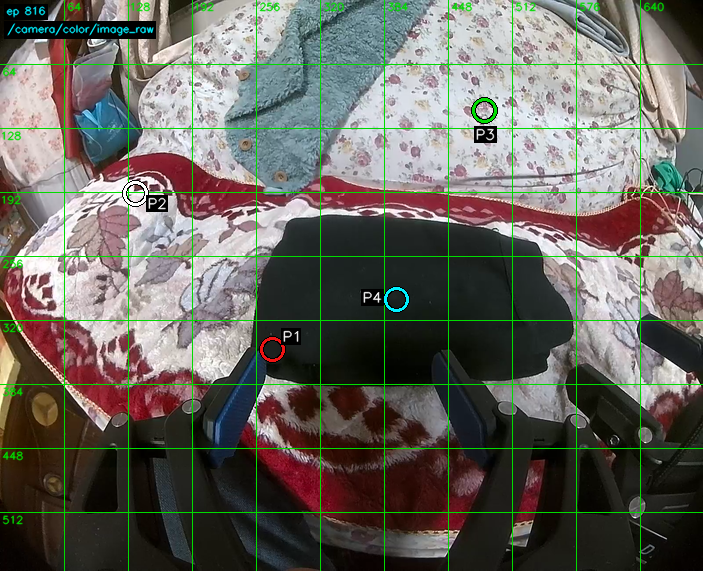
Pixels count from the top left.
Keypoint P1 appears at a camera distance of 15.9 centimetres.
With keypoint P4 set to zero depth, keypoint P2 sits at 19.0 centimetres.
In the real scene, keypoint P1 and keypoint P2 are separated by 48.1 centimetres, point to point.
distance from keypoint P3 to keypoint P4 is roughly 49.3 centimetres
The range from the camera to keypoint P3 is 41.3 centimetres.
